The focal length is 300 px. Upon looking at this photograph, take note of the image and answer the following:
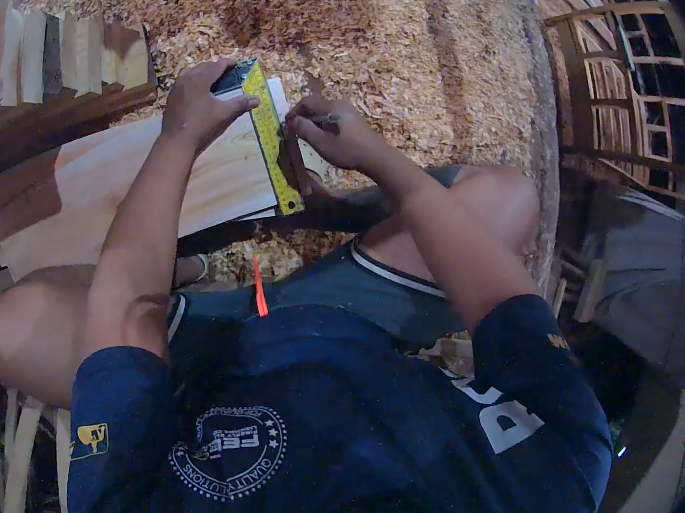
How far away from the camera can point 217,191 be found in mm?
416

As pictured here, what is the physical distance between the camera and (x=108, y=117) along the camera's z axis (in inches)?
18.23

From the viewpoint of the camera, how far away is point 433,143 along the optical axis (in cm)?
70.6

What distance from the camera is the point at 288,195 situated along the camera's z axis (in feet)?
1.478

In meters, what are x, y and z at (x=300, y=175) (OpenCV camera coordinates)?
(-0.063, -0.126, 0.451)

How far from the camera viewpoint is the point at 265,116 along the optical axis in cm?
40.5

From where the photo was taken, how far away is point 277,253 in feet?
2.082

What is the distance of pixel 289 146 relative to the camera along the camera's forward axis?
430mm

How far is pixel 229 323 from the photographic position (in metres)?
0.340

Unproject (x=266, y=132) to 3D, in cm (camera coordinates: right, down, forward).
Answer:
(-10.8, -18.8, 41.3)

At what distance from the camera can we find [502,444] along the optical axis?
150 mm
